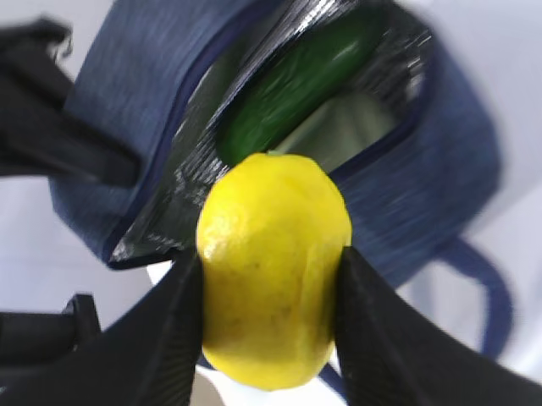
Q: The lemon — how wide is it in reality? Measure in cm.
A: Just about 3.5 cm.
Q: Estimate how far from the lens the lemon is. Measure in cm.
A: 10.8 cm from the camera.
Q: How long is the lemon from one end to the other? Measure in cm.
A: It's 6.6 cm long.
